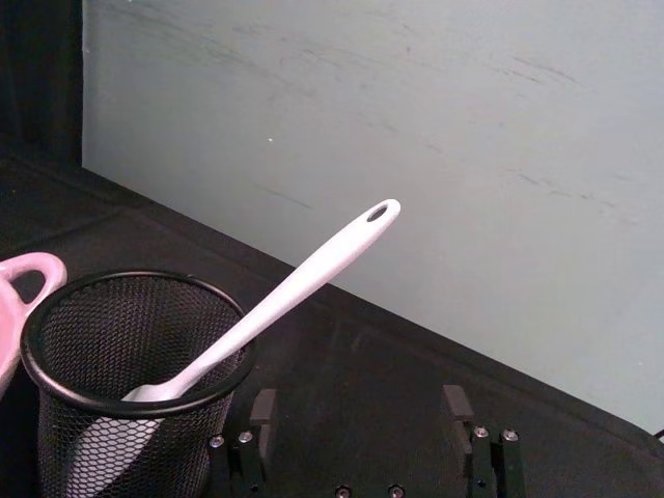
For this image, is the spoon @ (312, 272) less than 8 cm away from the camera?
No
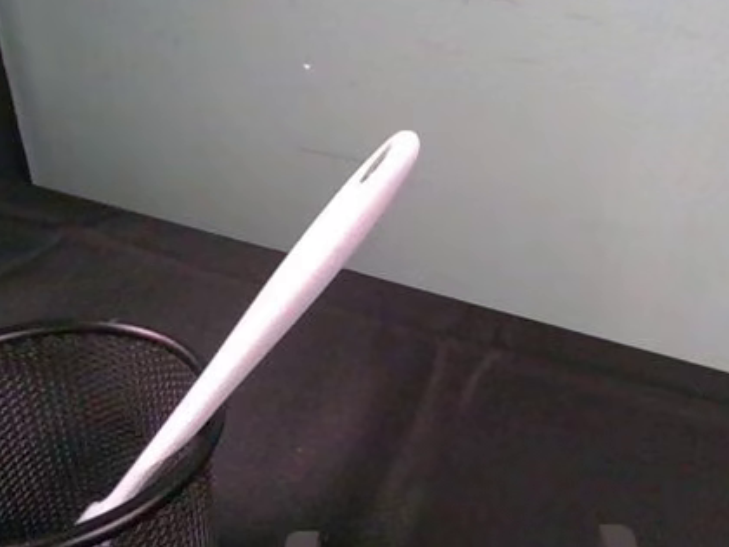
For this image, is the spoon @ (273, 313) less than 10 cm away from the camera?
No
